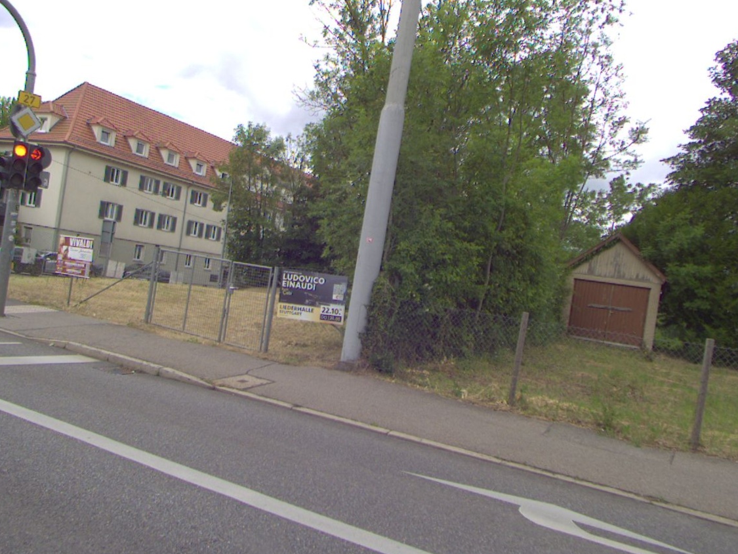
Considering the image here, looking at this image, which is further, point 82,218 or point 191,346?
point 82,218

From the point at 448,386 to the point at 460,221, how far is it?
12.1 ft

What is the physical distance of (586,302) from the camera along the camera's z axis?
2373 centimetres

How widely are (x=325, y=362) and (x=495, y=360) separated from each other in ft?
14.4

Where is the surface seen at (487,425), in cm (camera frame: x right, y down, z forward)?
(145, 177, 817)

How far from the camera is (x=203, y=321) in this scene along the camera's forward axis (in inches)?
589

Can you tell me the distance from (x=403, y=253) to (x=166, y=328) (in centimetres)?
525

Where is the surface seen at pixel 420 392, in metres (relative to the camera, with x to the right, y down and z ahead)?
(0.74, 1.61, 9.49)

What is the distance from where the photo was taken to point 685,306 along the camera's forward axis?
72.5ft

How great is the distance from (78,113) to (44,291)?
3891 centimetres

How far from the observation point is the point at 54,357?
8.89 m

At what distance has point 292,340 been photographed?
1354cm

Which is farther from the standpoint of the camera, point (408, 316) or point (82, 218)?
point (82, 218)

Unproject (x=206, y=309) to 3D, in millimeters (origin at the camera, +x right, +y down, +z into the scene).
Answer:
(-4449, 857, 17343)

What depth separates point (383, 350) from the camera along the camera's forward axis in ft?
34.8

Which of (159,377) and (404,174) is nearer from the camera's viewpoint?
(159,377)

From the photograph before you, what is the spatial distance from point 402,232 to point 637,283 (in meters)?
14.8

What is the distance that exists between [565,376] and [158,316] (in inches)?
352

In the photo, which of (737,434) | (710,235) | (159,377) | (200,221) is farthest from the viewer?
(200,221)

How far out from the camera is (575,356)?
55.6 feet

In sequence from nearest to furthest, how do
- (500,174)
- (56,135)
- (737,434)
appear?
(737,434), (500,174), (56,135)

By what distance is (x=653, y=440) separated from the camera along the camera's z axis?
329 inches

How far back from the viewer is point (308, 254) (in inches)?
1814
